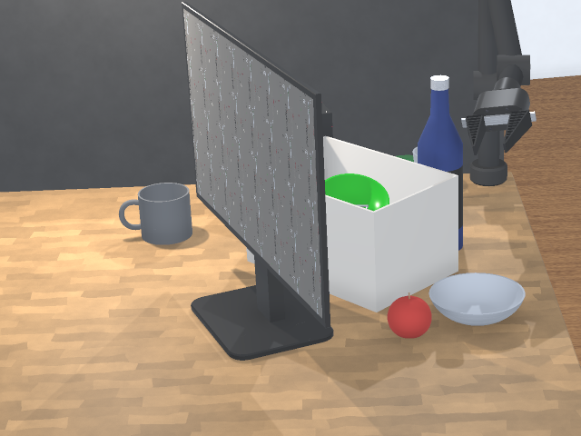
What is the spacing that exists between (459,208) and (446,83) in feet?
0.721

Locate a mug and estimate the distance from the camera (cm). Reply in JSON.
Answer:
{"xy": [162, 213], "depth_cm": 256.5}

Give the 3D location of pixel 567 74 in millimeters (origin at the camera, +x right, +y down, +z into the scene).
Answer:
(1105, -570, 5855)

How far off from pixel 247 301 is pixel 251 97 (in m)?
0.378

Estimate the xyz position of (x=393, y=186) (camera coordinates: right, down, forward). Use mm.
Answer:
(174, -53, 2477)

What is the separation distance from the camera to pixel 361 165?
8.263 feet

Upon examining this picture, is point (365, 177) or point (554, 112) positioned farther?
point (554, 112)

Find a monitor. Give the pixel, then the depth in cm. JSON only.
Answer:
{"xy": [260, 190], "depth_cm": 216.4}

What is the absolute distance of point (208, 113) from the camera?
233.0 cm

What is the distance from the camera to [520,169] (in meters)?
4.949

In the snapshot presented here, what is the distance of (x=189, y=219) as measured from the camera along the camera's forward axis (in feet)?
8.541

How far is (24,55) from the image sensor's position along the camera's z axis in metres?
2.963

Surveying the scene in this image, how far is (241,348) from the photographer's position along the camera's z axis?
7.207 feet

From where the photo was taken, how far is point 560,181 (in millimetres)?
4834

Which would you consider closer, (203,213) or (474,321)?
(474,321)

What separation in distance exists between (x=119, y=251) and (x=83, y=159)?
524 millimetres

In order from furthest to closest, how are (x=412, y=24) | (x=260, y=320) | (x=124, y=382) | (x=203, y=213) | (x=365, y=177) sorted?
(x=412, y=24), (x=203, y=213), (x=365, y=177), (x=260, y=320), (x=124, y=382)

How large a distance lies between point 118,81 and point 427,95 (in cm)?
62.8

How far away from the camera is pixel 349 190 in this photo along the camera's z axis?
2.449m
